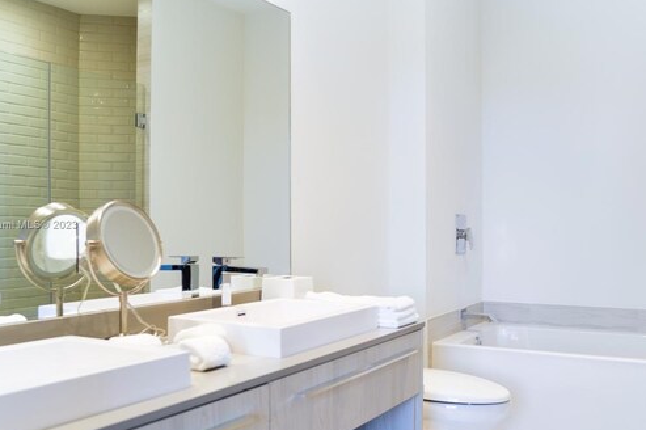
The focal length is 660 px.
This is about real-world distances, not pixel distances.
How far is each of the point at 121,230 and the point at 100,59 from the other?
1.50 ft

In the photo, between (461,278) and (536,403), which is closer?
(536,403)

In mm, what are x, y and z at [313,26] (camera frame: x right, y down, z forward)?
(-39, -797, 2810)

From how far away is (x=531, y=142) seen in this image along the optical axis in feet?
13.2

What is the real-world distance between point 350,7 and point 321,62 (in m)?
0.41

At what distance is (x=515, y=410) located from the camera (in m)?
3.24

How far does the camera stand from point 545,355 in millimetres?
3181

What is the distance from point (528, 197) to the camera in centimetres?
400

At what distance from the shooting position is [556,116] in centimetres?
394

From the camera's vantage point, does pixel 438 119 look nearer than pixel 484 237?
Yes

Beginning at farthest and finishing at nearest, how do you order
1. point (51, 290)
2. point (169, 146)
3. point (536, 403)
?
point (536, 403) > point (169, 146) > point (51, 290)

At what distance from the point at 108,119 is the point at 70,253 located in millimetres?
376

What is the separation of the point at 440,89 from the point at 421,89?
232 millimetres

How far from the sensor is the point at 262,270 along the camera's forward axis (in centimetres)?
215

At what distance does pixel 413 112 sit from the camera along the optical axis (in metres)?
3.38

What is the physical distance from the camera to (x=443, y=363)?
3.38m

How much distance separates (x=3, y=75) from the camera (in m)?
1.54

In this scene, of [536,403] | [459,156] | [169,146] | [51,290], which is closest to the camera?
[51,290]

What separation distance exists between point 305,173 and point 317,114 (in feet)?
0.91

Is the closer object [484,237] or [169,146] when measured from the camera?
[169,146]

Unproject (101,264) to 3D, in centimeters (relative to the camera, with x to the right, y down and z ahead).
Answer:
(-56, 12, 167)

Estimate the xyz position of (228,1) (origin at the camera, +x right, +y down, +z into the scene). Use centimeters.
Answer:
(-33, -74, 232)

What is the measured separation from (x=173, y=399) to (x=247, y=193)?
1.29 metres
